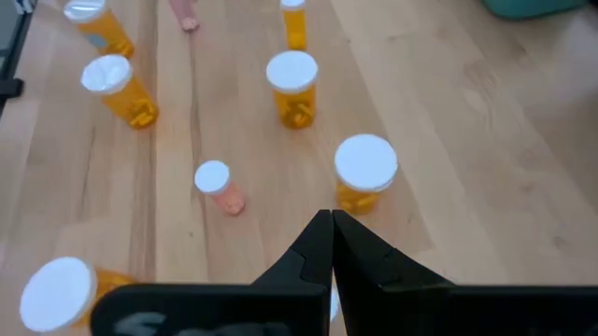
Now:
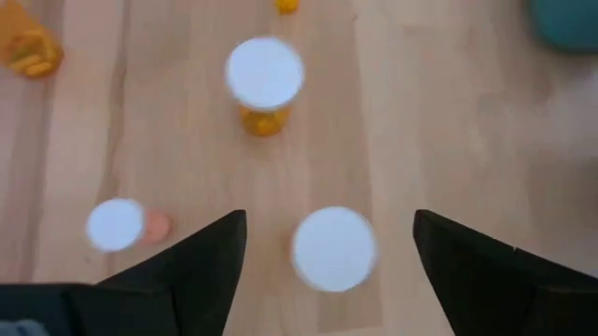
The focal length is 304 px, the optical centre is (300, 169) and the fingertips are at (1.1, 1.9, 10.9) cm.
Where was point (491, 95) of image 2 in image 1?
[473, 64]
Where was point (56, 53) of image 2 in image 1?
[155, 110]
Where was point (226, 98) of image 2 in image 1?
[267, 109]
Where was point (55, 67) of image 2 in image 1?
[155, 119]
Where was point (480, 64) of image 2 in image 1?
[456, 46]
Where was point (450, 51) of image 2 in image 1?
[429, 43]
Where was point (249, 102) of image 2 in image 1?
[284, 87]
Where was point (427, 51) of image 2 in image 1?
[411, 48]
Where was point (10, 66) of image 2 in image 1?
[129, 123]
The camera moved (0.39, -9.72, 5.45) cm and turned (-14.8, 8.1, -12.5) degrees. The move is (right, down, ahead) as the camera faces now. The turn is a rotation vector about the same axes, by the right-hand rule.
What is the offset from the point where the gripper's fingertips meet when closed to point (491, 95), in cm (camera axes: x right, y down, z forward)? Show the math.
Match in image 1: (473, 64)
Lens distortion: small
Without the rotation = (473, 64) rotated by (14.8, -8.1, 12.5) degrees = (463, 18)
Disparity in y = 18 − 95 = -77 px
Pixels from centre = 18 − 169 = -151 px
Depth = (focal length × move down − pixels from centre × move ahead) ÷ disparity = (304 × (-9.72) − (-151) × 5.45) ÷ (-77) = (-2954.88 − (-822.95)) ÷ (-77) = -2131.93 ÷ (-77) = 27.7 cm
Right of the camera ≈ 17.6 cm
Down from the camera ≈ -6.8 cm
From the fingertips = (right, down, depth) − fingertips = (17.6, -6.8, 27.7) − (1.1, 1.9, 10.9) = (16.5, -8.7, 16.8) cm
Between the fingers? no
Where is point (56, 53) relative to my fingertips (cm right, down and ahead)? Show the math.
Match in image 1: (155, 110)
Lens distortion: small
Without the rotation = (155, 110) rotated by (14.8, -8.1, 12.5) degrees = (108, -30)
Disparity in y = -30 − 53 = -83 px
Pixels from centre = -30 − 169 = -199 px
Depth = (focal length × move down − pixels from centre × move ahead) ÷ disparity = (304 × (-9.72) − (-199) × 5.45) ÷ (-83) = (-2954.88 − (-1084.55)) ÷ (-83) = -1870.33 ÷ (-83) = 22.5 cm
Right of the camera ≈ -18.3 cm
Down from the camera ≈ -8.7 cm
From the fingertips = (right, down, depth) − fingertips = (-18.3, -8.7, 22.5) − (1.1, 1.9, 10.9) = (-19.4, -10.6, 11.6) cm
Between the fingers? no
